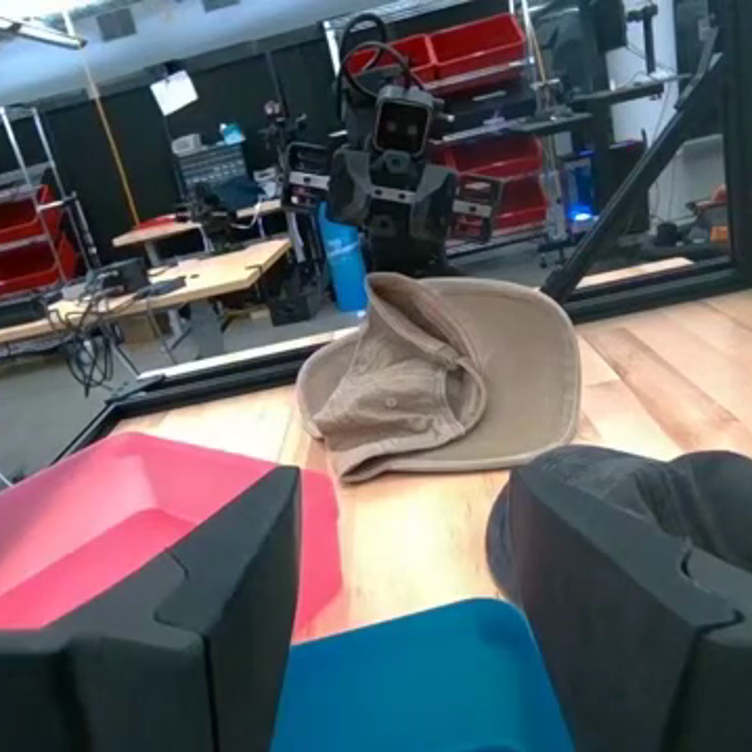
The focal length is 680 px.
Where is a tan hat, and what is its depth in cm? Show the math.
Position in the image: (440, 390)
Edge pixels: (299, 383), (578, 358)
Apparent size = √((578 − 299)² + (383 − 358)²) = 280 px
Actual size ≈ 22.9 cm
Distance from the camera = focal length × actual size ÷ apparent size = 680 × 22.9 ÷ 280 = 55.6 cm
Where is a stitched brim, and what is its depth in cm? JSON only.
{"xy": [516, 321], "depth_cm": 53.3}
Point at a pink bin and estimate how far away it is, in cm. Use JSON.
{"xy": [28, 554], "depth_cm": 50.6}
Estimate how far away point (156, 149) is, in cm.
421.0
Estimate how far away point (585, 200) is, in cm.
354.5
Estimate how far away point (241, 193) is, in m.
3.552
